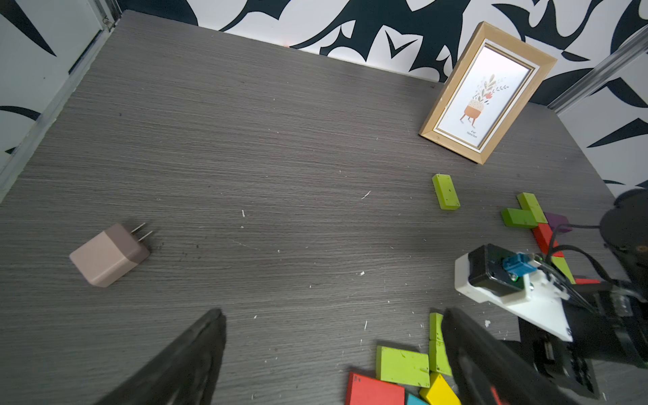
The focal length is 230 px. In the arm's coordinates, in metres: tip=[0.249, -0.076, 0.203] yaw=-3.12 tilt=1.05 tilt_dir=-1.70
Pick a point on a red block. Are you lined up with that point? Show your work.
Red block: at (368, 391)
Going straight down, the gripper lands at: (287, 338)
Gap right in the image ≈ 0.086 m
Gap up in the image ≈ -0.045 m
Image right, in the arm's axes = (cos(yaw), sin(yaw)) = (cos(-3.12), sin(-3.12)) = (-1.000, -0.022)
Image up, in the arm's axes = (-sin(yaw), cos(yaw)) = (0.022, -1.000)
Move = gap right × image right + gap up × image up = 0.086 × (-1.000, -0.022) + (-0.045) × (0.022, -1.000) = (-0.087, 0.043) m
Goal = tip + move = (0.249, -0.076) + (-0.087, 0.043) = (0.162, -0.033) m
Length of the move = √((-0.087)² + 0.043²) = 0.097 m
Lined up (within 0.02 m)? 0.097 ≥ 0.02, so no
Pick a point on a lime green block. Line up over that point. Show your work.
Lime green block: at (401, 366)
Going straight down, the gripper lands at: (287, 338)
Gap right in the image ≈ 0.127 m
Gap up in the image ≈ -0.026 m
Image right, in the arm's axes = (cos(yaw), sin(yaw)) = (cos(-3.12), sin(-3.12)) = (-1.000, -0.022)
Image up, in the arm's axes = (-sin(yaw), cos(yaw)) = (0.022, -1.000)
Move = gap right × image right + gap up × image up = 0.127 × (-1.000, -0.022) + (-0.026) × (0.022, -1.000) = (-0.128, 0.023) m
Goal = tip + move = (0.249, -0.076) + (-0.128, 0.023) = (0.121, -0.053) m
Length of the move = √((-0.128)² + 0.023²) = 0.130 m
Lined up before moving (within 0.02 m)? 0.130 ≥ 0.02, so no
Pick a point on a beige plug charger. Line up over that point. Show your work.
Beige plug charger: at (113, 252)
Going straight down, the gripper lands at: (287, 338)
Gap right in the image ≈ -0.179 m
Gap up in the image ≈ 0.066 m
Image right, in the arm's axes = (cos(yaw), sin(yaw)) = (cos(-3.12), sin(-3.12)) = (-1.000, -0.022)
Image up, in the arm's axes = (-sin(yaw), cos(yaw)) = (0.022, -1.000)
Move = gap right × image right + gap up × image up = -0.179 × (-1.000, -0.022) + 0.066 × (0.022, -1.000) = (0.180, -0.062) m
Goal = tip + move = (0.249, -0.076) + (0.180, -0.062) = (0.429, -0.138) m
Length of the move = √(0.180² + (-0.062)²) = 0.190 m
Lined up before moving (within 0.02 m)? 0.190 ≥ 0.02, so no
